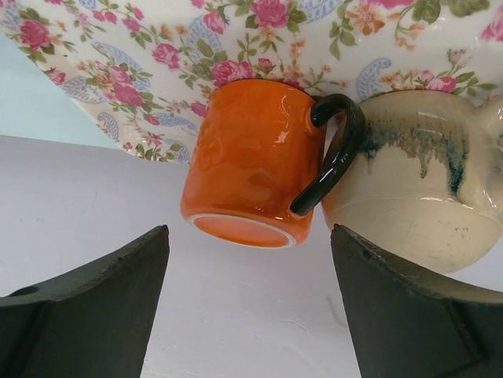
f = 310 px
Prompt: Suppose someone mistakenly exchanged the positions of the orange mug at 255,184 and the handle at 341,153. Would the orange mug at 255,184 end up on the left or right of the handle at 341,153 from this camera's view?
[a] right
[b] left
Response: [a] right

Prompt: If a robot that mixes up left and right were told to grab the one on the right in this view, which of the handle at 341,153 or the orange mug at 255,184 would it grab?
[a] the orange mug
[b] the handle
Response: [a] the orange mug

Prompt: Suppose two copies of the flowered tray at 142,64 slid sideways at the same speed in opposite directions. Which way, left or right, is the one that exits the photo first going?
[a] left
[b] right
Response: [a] left

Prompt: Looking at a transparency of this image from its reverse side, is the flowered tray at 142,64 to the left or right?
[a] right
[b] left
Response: [a] right

